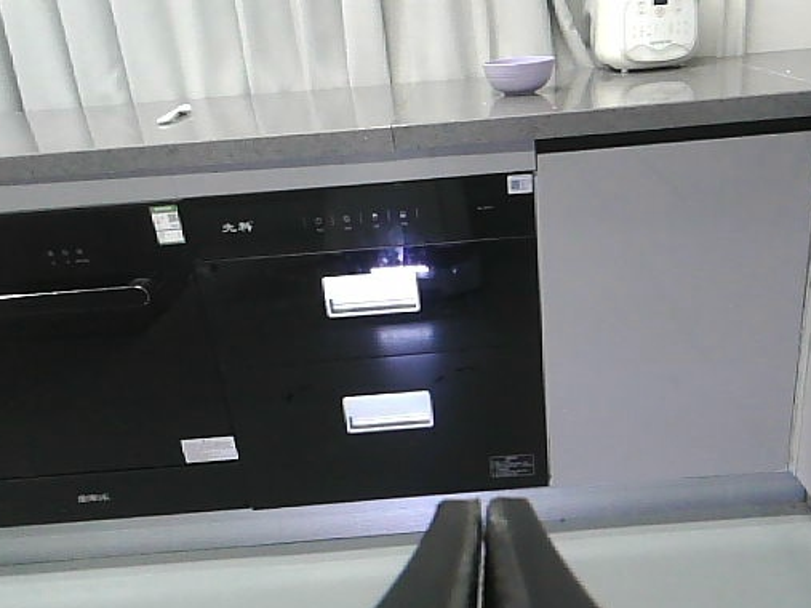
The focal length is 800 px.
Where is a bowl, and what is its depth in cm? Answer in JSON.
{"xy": [520, 72], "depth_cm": 143.0}
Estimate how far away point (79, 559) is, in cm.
165.3
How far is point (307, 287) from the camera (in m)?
1.398
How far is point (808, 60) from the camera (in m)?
1.605
